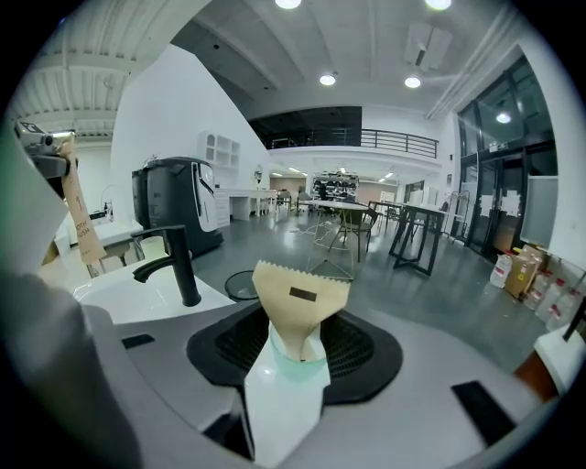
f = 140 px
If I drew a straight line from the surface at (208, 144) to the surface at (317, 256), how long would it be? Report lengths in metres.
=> approx. 2.882 m
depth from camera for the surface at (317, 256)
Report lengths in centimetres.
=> approx. 169.0 cm
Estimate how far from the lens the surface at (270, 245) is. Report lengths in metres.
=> approx. 1.923 m
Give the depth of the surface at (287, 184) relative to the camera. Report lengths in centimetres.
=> approx. 900.7 cm
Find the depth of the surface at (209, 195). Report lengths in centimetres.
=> approx. 141.3 cm
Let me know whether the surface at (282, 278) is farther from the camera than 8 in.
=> no
